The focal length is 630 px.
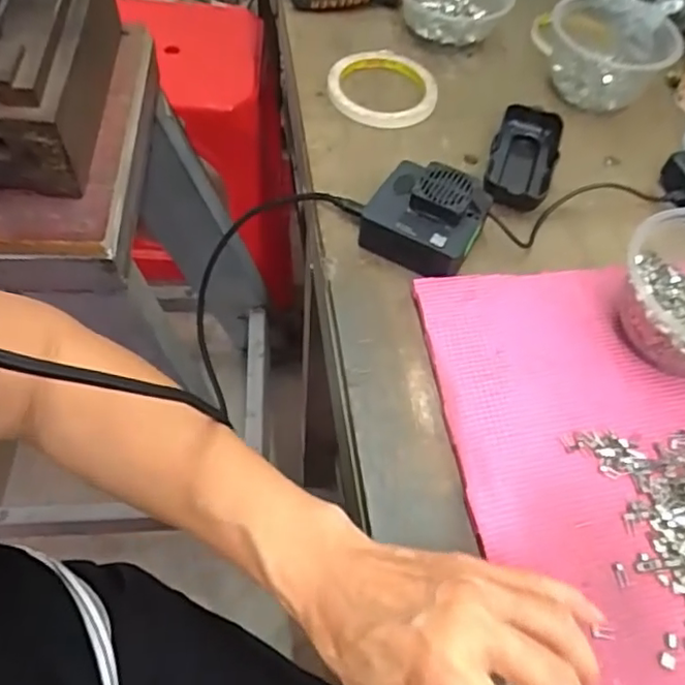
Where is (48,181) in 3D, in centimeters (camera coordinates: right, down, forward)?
(-23.2, -12.7, 50.4)

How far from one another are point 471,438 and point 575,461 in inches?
2.54

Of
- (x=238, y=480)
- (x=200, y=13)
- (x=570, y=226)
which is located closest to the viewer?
(x=238, y=480)

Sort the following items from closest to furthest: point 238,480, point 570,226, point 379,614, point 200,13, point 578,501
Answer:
point 379,614, point 238,480, point 578,501, point 570,226, point 200,13

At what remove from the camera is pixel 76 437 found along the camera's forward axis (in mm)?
329

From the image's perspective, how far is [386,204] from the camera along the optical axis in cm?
45.0

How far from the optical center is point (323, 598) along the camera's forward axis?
28.6 cm

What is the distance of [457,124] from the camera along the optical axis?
1.785 feet

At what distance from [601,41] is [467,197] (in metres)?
0.350

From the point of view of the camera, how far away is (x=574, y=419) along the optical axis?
0.390 m

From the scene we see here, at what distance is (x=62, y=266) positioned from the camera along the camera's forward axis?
52.2 centimetres

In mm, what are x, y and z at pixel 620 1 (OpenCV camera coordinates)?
(281, -344, 622)

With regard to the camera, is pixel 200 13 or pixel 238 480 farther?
pixel 200 13

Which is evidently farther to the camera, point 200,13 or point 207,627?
point 200,13

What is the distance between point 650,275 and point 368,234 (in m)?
0.198

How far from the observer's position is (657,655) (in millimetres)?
317

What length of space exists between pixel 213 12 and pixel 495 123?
26.60 inches

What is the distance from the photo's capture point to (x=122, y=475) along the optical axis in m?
0.335

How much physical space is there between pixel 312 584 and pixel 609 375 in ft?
0.804

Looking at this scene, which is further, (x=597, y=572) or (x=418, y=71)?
(x=418, y=71)

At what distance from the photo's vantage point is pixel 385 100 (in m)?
0.553

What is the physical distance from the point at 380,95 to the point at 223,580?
2.208ft

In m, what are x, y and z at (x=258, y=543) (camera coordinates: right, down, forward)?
(-0.040, 0.097, 0.302)
